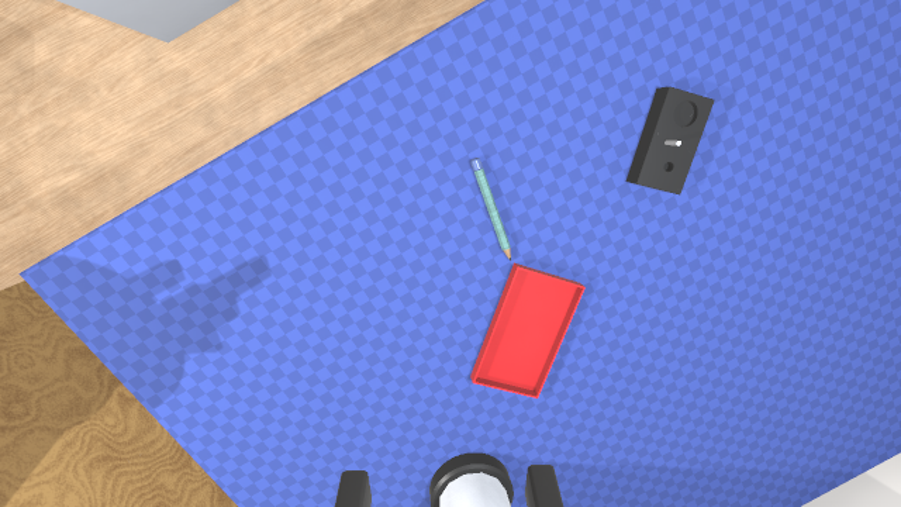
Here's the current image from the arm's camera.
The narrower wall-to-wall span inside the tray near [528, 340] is 2.7 inches.
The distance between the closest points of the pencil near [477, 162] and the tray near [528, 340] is 0.2 inches.
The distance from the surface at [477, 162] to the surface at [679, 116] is 7.2 inches.
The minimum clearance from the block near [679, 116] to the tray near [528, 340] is 4.2 inches.
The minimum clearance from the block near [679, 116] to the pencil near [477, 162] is 4.9 inches.
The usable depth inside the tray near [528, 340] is 0.4 inches.
